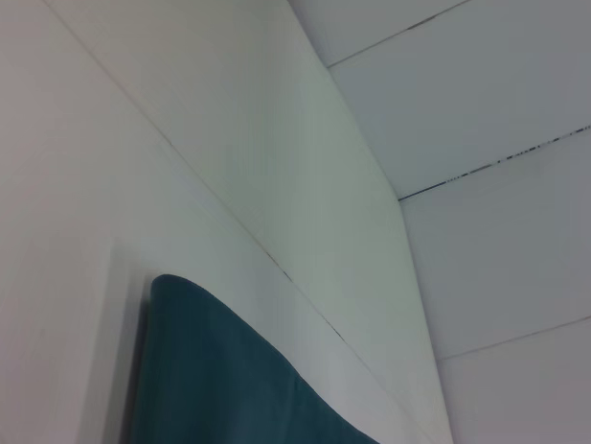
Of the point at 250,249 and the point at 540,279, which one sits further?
the point at 540,279

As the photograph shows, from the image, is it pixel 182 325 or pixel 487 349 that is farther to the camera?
pixel 487 349

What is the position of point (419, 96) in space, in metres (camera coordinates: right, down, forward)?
(0.231, -0.235, 1.101)

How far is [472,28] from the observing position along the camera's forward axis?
1.004m

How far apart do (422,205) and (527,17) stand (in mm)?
426

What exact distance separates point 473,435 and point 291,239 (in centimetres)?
59.2

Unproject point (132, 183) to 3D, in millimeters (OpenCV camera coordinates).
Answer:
(-96, -23, 343)

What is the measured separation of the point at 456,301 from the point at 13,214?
970mm

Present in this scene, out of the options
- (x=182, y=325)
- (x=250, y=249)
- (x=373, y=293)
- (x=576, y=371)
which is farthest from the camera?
(x=576, y=371)

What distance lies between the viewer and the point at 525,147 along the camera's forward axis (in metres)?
1.204

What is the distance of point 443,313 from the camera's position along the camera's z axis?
1110 mm

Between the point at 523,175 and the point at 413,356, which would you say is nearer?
the point at 413,356

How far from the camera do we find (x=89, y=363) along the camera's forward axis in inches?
10.24

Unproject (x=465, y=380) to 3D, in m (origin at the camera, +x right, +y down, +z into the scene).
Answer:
(0.294, 0.274, 1.018)

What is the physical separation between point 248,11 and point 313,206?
250mm

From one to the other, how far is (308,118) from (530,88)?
1.720 feet

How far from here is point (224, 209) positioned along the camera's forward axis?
44.9 centimetres

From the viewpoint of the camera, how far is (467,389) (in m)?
1.008

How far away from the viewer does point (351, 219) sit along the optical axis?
0.831 metres

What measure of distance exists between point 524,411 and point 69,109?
0.877 meters

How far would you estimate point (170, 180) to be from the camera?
0.387 m

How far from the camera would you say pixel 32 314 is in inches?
9.48

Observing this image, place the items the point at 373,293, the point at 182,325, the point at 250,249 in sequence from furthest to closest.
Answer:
the point at 373,293
the point at 250,249
the point at 182,325
